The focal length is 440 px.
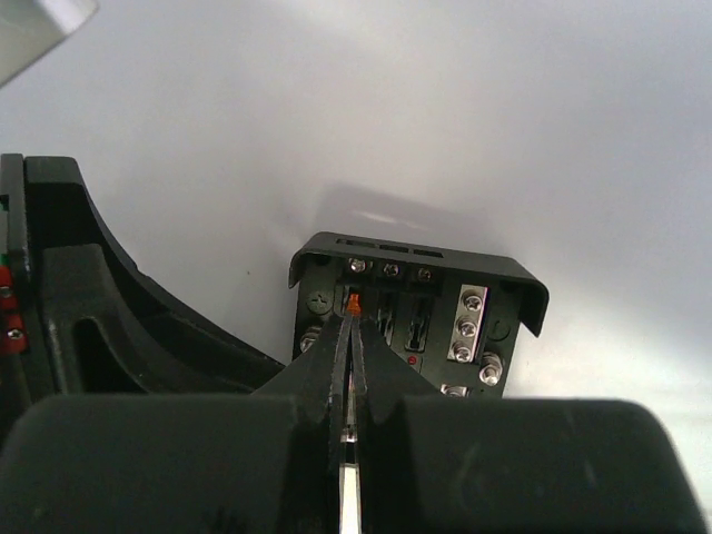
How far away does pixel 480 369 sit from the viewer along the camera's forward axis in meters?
0.165

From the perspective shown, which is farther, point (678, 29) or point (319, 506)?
point (678, 29)

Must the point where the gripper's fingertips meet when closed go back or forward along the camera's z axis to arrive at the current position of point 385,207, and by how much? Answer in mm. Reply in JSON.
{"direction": "forward", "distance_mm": 25}

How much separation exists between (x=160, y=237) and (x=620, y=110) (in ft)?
0.611

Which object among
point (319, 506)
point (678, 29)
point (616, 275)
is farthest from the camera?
point (616, 275)

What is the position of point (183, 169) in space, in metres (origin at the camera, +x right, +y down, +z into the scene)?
(-0.071, -0.041, 0.176)

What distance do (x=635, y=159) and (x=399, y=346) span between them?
0.367 feet

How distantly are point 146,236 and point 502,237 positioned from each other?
0.486 feet

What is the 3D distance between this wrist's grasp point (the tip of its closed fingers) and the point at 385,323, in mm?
21

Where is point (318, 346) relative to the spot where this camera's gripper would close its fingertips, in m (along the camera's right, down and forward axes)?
(-0.004, 0.001, -0.041)

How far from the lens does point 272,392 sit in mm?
79

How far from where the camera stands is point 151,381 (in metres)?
0.101

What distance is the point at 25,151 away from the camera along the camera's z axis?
0.179m

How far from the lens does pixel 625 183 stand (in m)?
0.163

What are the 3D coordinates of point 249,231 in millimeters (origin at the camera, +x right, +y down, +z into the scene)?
(-45, -16, 181)

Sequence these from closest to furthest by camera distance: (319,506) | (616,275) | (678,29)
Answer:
(319,506) → (678,29) → (616,275)

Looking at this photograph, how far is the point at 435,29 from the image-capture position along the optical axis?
6.06 inches

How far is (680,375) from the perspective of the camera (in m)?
0.184

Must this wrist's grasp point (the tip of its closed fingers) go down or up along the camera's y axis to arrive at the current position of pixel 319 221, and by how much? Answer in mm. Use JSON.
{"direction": "up", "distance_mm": 37}

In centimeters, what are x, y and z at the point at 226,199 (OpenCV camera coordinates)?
(-5.4, -2.9, 17.8)

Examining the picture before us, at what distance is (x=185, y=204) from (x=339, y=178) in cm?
6.5

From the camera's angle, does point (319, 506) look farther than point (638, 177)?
No

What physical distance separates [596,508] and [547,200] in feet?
0.512

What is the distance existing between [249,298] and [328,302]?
4.3 centimetres

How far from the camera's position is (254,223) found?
180 millimetres

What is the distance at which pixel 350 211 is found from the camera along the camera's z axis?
17.5cm

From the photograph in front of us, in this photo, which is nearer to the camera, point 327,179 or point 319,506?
point 319,506
